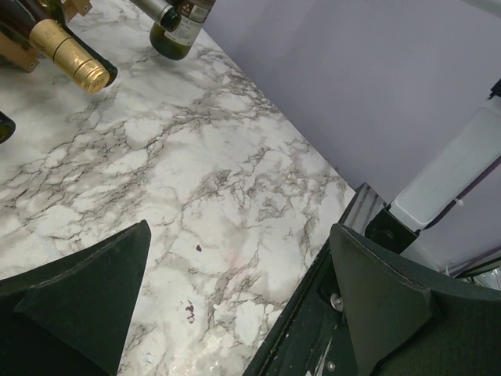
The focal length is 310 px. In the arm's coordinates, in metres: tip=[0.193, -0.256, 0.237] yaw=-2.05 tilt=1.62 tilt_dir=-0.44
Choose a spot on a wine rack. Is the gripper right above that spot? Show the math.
Wine rack: at (23, 58)
Going straight down, the gripper lands at: (115, 350)
Gap right in the picture ≈ -0.215 m
Gap up in the picture ≈ 0.294 m
Picture right, in the arm's axes = (cos(yaw), sin(yaw)) = (cos(-2.05), sin(-2.05)) = (-0.461, -0.887)
Picture up, in the arm's axes = (-sin(yaw), cos(yaw)) = (0.887, -0.461)
Move = gap right × picture right + gap up × picture up = -0.215 × (-0.461, -0.887) + 0.294 × (0.887, -0.461) = (0.360, 0.055) m
New position = tip + move = (0.193, -0.256) + (0.360, 0.055) = (0.553, -0.201) m
Distance to move = √(0.360² + 0.055²) = 0.364 m
Lined up (within 0.02 m)? 0.364 ≥ 0.02, so no
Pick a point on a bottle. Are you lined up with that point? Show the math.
Bottle: at (25, 16)
Going straight down, the gripper lands at: (115, 350)
Gap right in the picture ≈ -0.177 m
Gap up in the picture ≈ 0.197 m
Picture right, in the arm's axes = (cos(yaw), sin(yaw)) = (cos(-2.05), sin(-2.05)) = (-0.461, -0.887)
Picture up, in the arm's axes = (-sin(yaw), cos(yaw)) = (0.887, -0.461)
Move = gap right × picture right + gap up × picture up = -0.177 × (-0.461, -0.887) + 0.197 × (0.887, -0.461) = (0.256, 0.066) m
New position = tip + move = (0.193, -0.256) + (0.256, 0.066) = (0.449, -0.190) m
Distance to move = √(0.256² + 0.066²) = 0.264 m
Lined up (within 0.02 m)? 0.264 ≥ 0.02, so no
